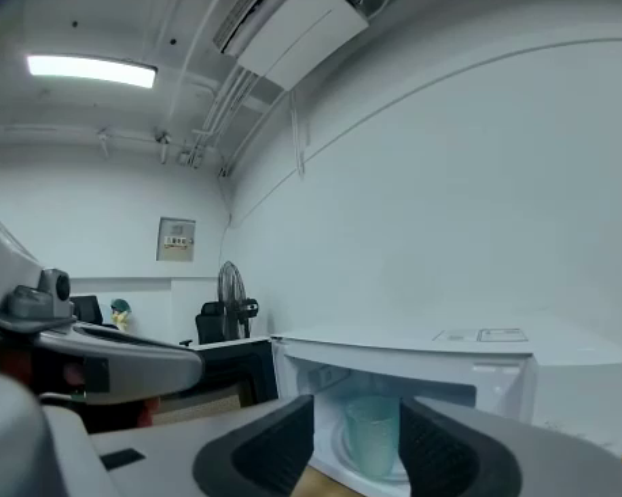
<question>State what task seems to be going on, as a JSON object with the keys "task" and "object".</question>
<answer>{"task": "placing a cup in or taking it out of a microwave", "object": "pale green translucent cup"}</answer>
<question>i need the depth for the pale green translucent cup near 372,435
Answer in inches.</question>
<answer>~6.6 inches</answer>
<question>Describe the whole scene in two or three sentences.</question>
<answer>A gripper with two dark fingers is in front of an open white microwave that has a pale green translucent cup inside. Behind it is a white-walled room with a black fan, a dark chair and a panel on the far wall. A bright light and exposed pipes are on the ceiling.</answer>
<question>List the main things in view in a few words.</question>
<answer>Gripper fingers, microwave, cup, fan, chair, ceiling light, wall panel</answer>
